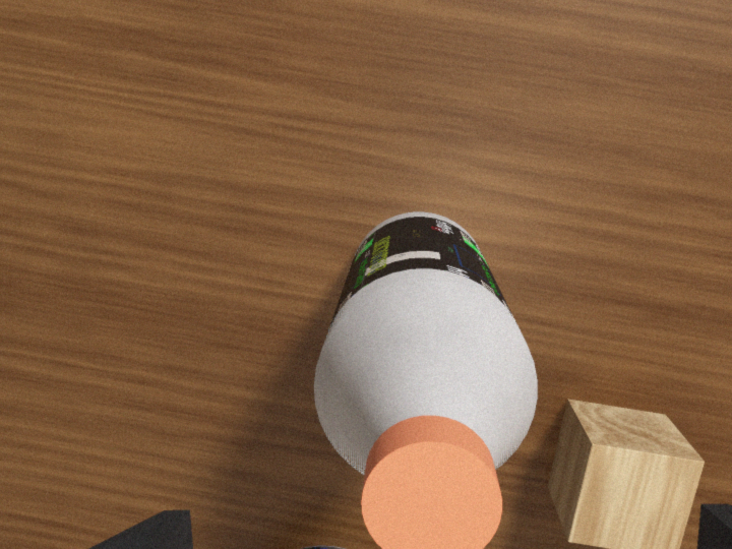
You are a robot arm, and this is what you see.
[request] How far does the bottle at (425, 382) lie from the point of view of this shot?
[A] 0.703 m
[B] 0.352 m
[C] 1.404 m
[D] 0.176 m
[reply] D
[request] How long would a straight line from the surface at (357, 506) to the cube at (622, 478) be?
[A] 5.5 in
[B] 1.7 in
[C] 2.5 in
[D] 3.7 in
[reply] A
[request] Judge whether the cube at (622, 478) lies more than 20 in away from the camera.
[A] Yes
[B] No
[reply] B
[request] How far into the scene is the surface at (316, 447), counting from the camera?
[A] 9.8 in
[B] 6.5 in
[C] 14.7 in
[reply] C
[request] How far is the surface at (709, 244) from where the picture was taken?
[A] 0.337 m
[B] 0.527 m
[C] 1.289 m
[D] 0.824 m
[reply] A
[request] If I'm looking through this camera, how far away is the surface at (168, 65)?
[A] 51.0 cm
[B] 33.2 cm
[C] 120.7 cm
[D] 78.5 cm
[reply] B
